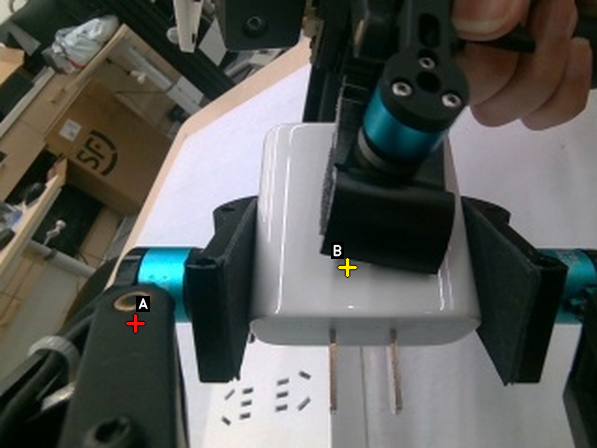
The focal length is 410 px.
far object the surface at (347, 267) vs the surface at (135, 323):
The surface at (347, 267)
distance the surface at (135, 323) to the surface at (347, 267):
43 mm
